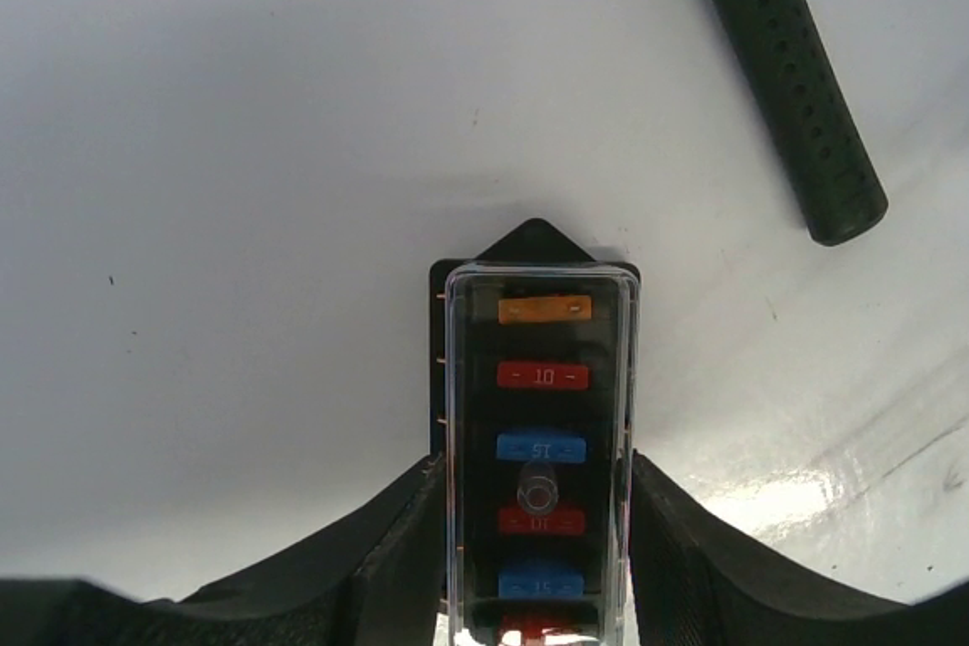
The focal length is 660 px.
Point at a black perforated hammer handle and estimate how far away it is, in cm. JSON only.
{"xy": [766, 19], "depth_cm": 14.7}
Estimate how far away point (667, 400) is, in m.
0.177
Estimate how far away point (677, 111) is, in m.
0.162
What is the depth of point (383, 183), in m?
0.161
